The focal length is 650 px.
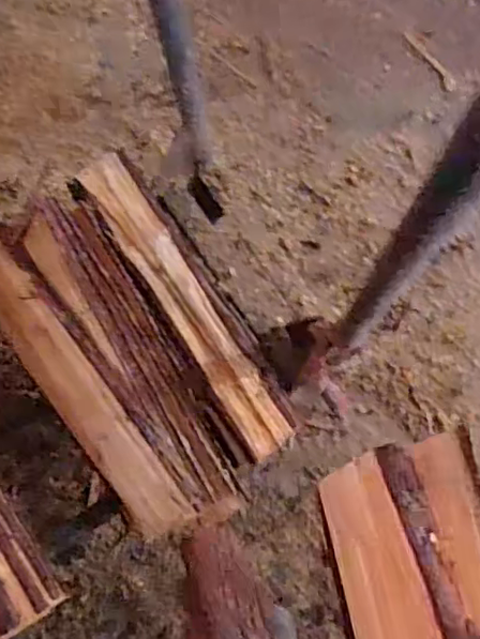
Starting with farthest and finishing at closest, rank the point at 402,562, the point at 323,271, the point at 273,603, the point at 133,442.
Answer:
the point at 323,271 → the point at 273,603 → the point at 133,442 → the point at 402,562

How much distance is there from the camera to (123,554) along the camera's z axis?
109.3cm

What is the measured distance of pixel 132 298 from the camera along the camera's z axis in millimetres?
908

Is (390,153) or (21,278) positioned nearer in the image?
(21,278)

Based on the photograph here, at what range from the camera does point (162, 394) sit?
34.62 inches

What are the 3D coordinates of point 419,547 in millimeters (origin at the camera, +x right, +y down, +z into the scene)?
(145, 184, 520)

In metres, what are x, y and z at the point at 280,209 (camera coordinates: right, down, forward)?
(0.073, -0.200, 1.185)

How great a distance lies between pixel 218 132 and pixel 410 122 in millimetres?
344

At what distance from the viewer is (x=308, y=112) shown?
1206 millimetres

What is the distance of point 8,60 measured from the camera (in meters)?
1.26

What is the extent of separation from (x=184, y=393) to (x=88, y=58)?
73.4 cm

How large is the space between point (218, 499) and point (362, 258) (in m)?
0.52

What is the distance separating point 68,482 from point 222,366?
43.0 cm

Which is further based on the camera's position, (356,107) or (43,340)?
(356,107)

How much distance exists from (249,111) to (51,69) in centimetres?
38.7

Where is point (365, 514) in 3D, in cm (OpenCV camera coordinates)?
(11.1, 17.2, 56.5)

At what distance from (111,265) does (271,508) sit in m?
0.50

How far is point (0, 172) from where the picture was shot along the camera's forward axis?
1.23 metres

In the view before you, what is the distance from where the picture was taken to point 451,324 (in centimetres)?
114.1

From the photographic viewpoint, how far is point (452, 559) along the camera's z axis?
515 mm

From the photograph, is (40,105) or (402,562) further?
(40,105)

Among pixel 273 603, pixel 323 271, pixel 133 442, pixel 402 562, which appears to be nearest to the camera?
pixel 402 562

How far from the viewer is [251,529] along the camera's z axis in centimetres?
109.0
